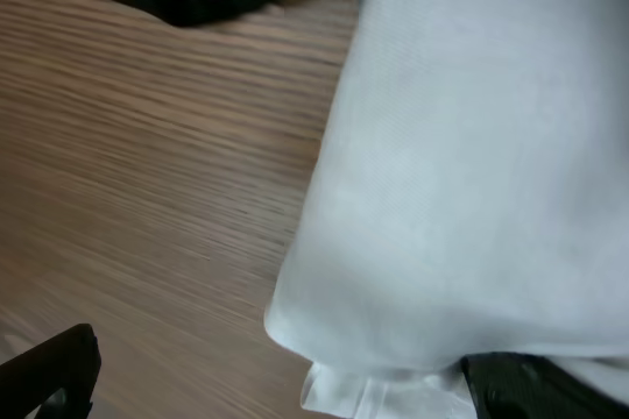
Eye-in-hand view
How far should the hand move laterally to line up with the white fabric at 474,249?
44 mm to the right
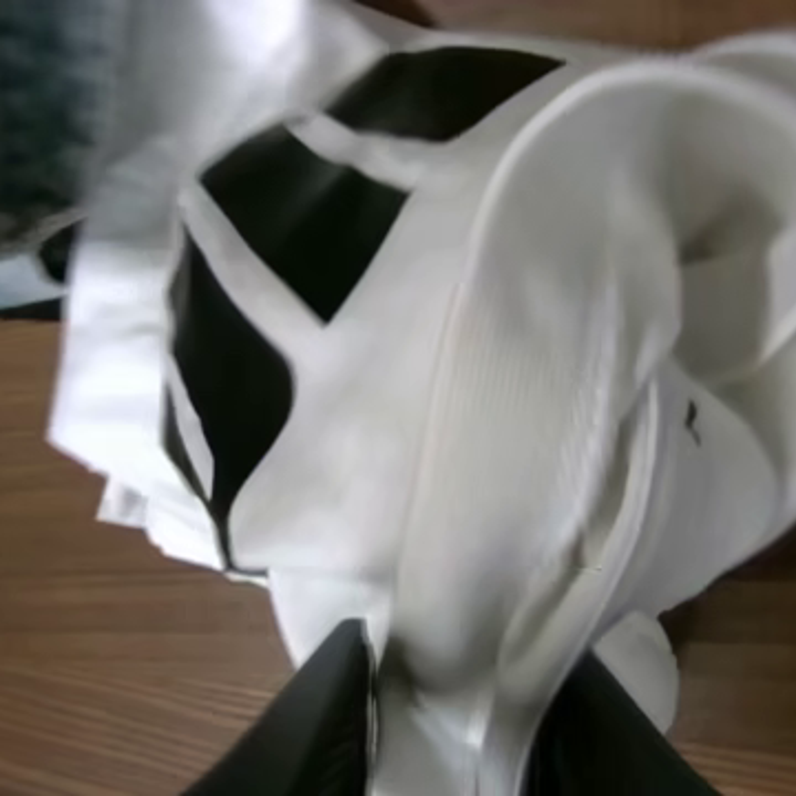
How far should the hand move laterally to line up with the white fabric at 604,374?
17 mm to the right
